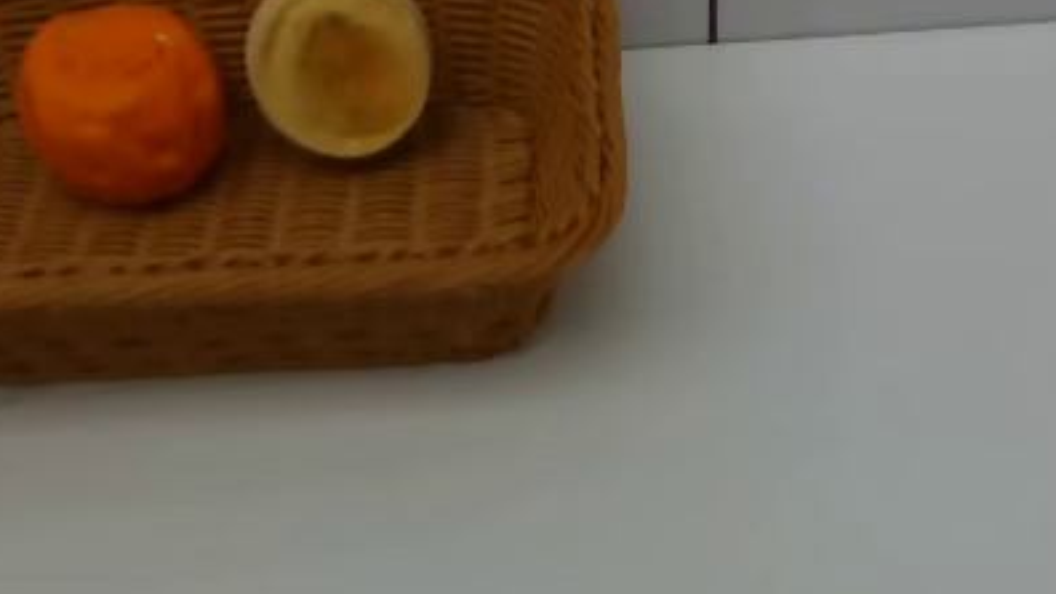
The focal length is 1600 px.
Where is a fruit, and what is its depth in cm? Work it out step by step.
Location: (124, 118)
Opposite edges: (20, 105), (222, 105)
Span in pixels = 222 - 20 = 202 px
Physical span: about 6.8 cm
Depth = focal length * physical span / span in pixels = 1600 * 6.8 / 202 = 53.9 cm
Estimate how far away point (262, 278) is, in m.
0.474
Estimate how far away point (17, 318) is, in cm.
48.7
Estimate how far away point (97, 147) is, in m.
0.549
